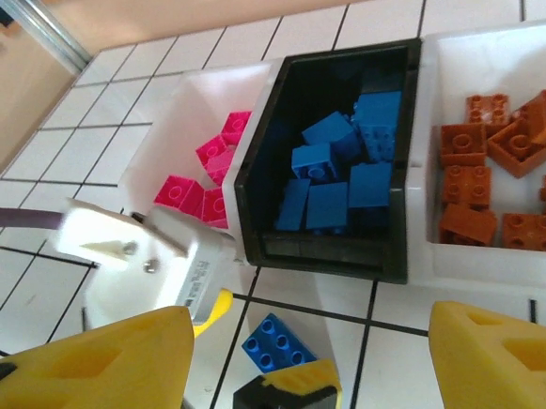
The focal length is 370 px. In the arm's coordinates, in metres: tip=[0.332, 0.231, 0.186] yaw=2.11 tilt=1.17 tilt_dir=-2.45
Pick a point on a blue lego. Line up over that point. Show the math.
Blue lego: at (273, 347)
Going straight down, the gripper lands: below the picture
Gap right in the picture: about -0.081 m
Gap up in the picture: about 0.042 m
Picture right, in the arm's axes = (cos(yaw), sin(yaw)) = (cos(2.11), sin(2.11)) = (-0.513, 0.858)
Picture up, in the arm's axes = (-sin(yaw), cos(yaw)) = (-0.858, -0.513)
Move = gap right * picture right + gap up * picture up = -0.081 * (-0.513, 0.858) + 0.042 * (-0.858, -0.513) = (0.006, -0.091) m
Target = tip + move = (0.332, 0.231) + (0.006, -0.091) = (0.338, 0.140) m
Distance to move = sqrt(0.006^2 + (-0.091)^2) = 0.091 m
Lined up already (within 0.02 m)? 0.091 >= 0.02, so no
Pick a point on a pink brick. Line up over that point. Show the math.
Pink brick: at (237, 120)
Going straight down, the gripper lands: below the picture
Gap right in the picture: about -0.124 m
Gap up in the picture: about 0.274 m
Picture right, in the arm's axes = (cos(yaw), sin(yaw)) = (cos(2.11), sin(2.11)) = (-0.513, 0.858)
Picture up, in the arm's axes = (-sin(yaw), cos(yaw)) = (-0.858, -0.513)
Move = gap right * picture right + gap up * picture up = -0.124 * (-0.513, 0.858) + 0.274 * (-0.858, -0.513) = (-0.171, -0.247) m
Target = tip + move = (0.332, 0.231) + (-0.171, -0.247) = (0.161, -0.016) m
Distance to move = sqrt((-0.171)^2 + (-0.247)^2) = 0.300 m
Lined up already (within 0.02 m)? 0.300 >= 0.02, so no
